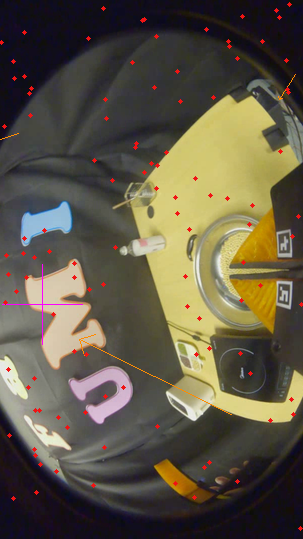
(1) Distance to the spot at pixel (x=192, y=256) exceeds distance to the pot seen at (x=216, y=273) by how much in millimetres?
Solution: around 107 mm
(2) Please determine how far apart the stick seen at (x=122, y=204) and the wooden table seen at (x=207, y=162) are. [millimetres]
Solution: around 399 mm
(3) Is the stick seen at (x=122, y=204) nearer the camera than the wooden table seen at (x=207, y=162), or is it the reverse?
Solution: the wooden table
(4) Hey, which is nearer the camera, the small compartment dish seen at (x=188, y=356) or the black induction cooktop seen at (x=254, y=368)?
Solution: the black induction cooktop
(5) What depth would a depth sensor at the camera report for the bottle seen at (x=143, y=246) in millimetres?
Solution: around 558 mm
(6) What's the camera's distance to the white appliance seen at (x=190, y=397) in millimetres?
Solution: around 507 mm
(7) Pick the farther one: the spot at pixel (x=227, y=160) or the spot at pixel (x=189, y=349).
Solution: the spot at pixel (x=189, y=349)
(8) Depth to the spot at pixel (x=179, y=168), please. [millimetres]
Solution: around 439 mm
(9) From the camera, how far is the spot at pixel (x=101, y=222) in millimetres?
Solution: around 666 mm
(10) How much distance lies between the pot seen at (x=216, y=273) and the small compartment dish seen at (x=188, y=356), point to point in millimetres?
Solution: around 443 mm
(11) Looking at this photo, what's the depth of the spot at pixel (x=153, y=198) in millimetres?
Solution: around 594 mm
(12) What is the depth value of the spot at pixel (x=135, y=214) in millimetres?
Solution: around 759 mm
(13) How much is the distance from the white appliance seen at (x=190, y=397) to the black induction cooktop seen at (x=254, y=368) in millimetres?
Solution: around 374 mm
